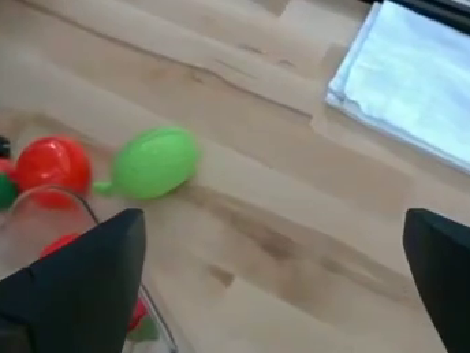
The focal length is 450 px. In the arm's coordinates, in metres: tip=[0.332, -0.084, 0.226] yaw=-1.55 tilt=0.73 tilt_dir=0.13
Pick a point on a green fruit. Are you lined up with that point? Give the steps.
Green fruit: pixel (152, 163)
Going straight down, the gripper lands at: (290, 290)
Gap right in the image ≈ -0.097 m
Gap up in the image ≈ 0.086 m
Image right, in the arm's axes = (cos(yaw), sin(yaw)) = (cos(-1.55), sin(-1.55)) = (0.021, -1.000)
Image up, in the arm's axes = (-sin(yaw), cos(yaw)) = (1.000, 0.021)
Move = gap right × image right + gap up × image up = -0.097 × (0.021, -1.000) + 0.086 × (1.000, 0.021) = (0.084, 0.099) m
New position = tip + move = (0.332, -0.084) + (0.084, 0.099) = (0.416, 0.015) m
Distance to move = √(0.084² + 0.099²) = 0.130 m
Lined up (within 0.02 m)? 0.130 ≥ 0.02, so no
